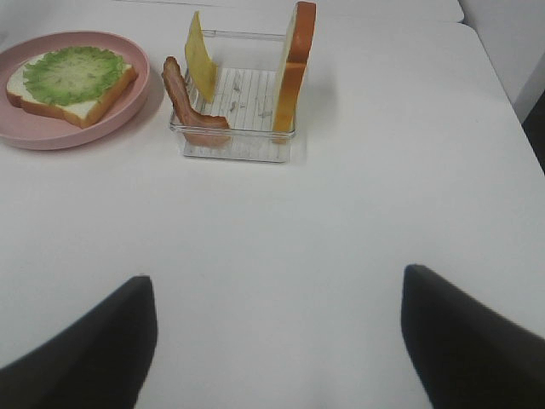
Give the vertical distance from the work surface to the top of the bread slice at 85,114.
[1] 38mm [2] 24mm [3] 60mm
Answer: 2
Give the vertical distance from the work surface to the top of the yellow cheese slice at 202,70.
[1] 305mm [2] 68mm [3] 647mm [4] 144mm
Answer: 2
